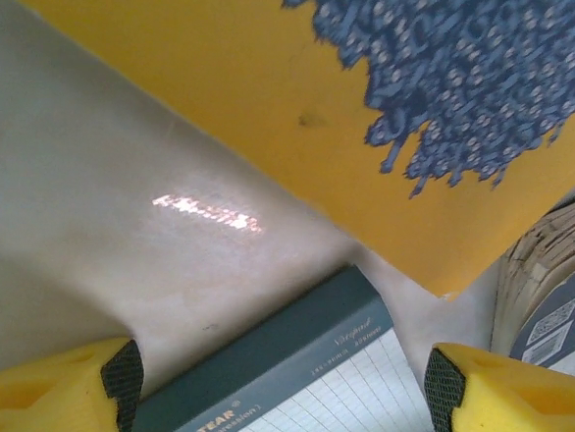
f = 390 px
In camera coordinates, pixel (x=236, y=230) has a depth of 86 mm.
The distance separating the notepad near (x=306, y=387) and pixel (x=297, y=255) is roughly 42 mm.
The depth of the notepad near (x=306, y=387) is 112 mm.
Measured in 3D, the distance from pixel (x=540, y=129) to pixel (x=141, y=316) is 100 mm.
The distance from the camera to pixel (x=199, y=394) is 101 mm.
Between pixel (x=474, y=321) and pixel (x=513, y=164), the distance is 98 mm.
